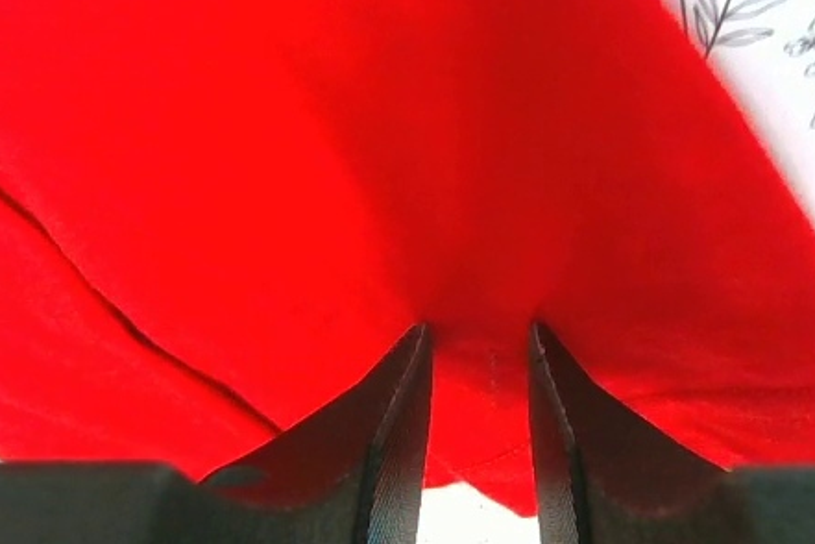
To grasp the red cloth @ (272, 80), the jaws have to slide left.
The distance between the camera and the red cloth comes out to 11.3 centimetres.
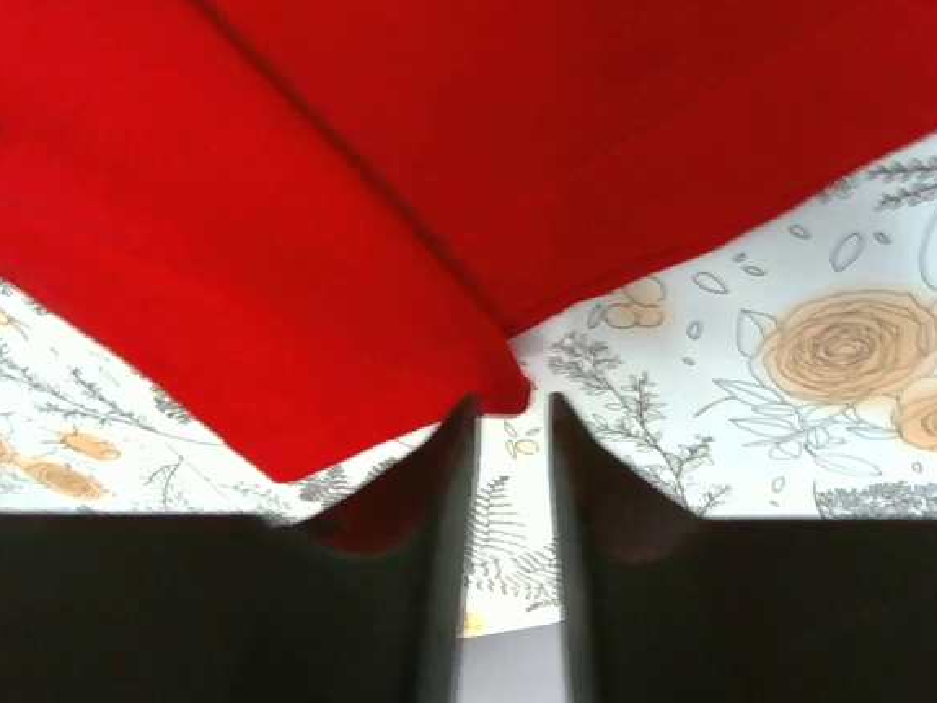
To grasp the red cloth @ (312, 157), the jaws have to slide left.
The distance between the camera and the red cloth comes out to 12.9 centimetres.
